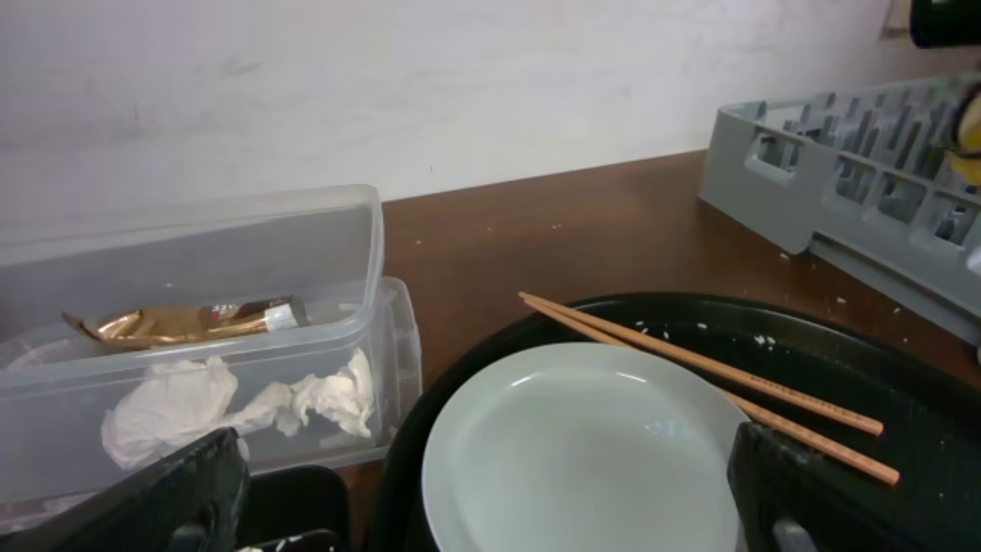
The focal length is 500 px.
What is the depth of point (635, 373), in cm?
33.9
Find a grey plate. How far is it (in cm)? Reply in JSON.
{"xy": [583, 446], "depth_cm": 29.5}
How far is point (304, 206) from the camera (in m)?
0.381
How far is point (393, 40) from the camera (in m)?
0.533
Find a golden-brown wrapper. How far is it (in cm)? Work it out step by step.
Location: (186, 324)
Edges: (81, 333), (306, 314)
Size in pixels = √((306 − 81)² + (333 − 314)²) = 226 px
Physical size ≈ 16.6 cm
Depth = focal length × physical size ÷ size in pixels = 500 × 16.6 ÷ 226 = 36.7 cm
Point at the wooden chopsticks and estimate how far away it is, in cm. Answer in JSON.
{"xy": [739, 377], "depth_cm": 32.9}
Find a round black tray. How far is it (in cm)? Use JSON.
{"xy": [920, 368], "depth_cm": 31.8}
